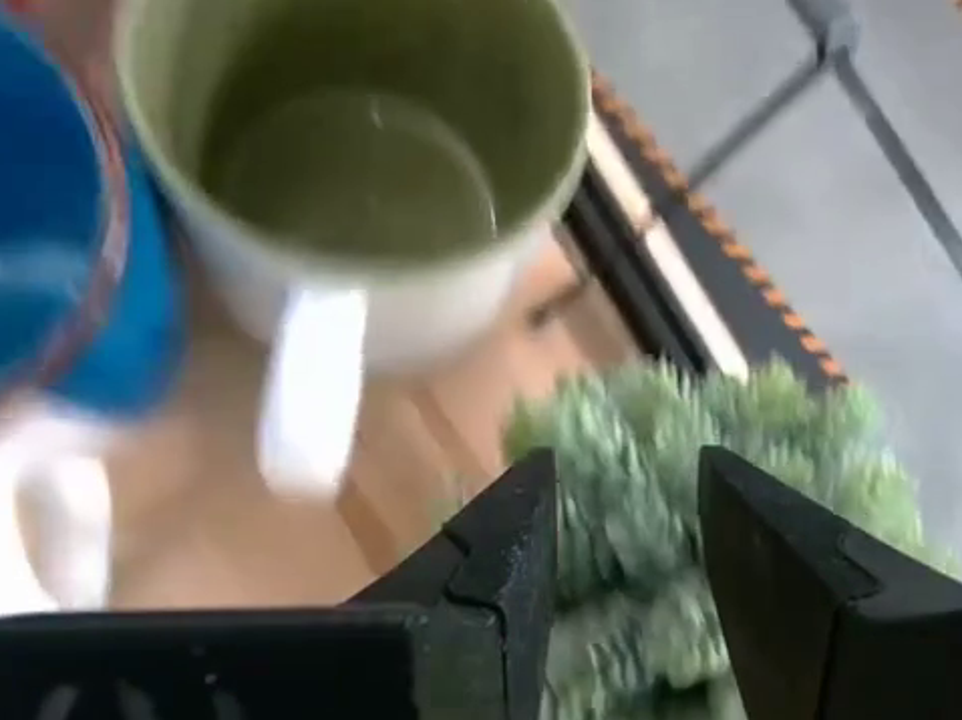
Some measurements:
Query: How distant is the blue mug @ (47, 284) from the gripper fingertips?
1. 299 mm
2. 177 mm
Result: 2.
